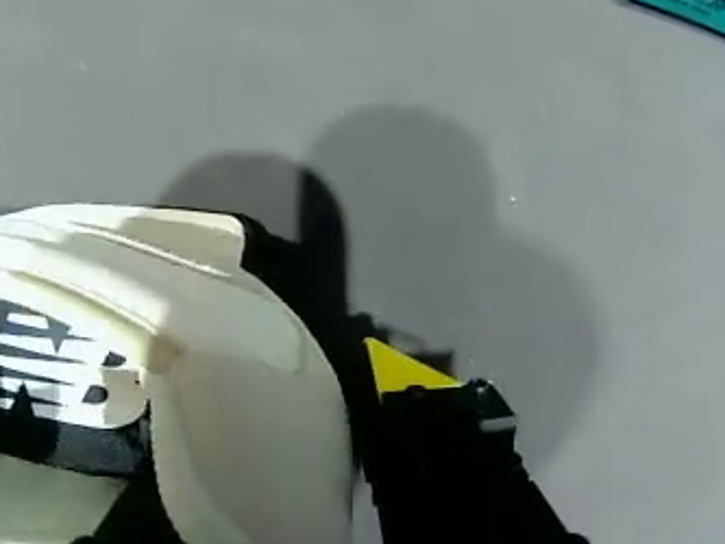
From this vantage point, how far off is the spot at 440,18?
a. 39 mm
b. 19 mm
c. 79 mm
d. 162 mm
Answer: d
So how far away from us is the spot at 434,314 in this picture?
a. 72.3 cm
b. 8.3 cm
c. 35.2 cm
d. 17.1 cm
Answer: d
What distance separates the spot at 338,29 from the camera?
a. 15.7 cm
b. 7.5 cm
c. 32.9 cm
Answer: a
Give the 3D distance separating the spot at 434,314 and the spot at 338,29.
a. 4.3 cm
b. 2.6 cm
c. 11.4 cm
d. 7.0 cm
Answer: c
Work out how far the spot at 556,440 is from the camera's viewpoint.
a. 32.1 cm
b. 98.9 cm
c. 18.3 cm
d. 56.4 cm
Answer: c
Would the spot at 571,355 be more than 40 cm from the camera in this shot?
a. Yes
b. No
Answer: b
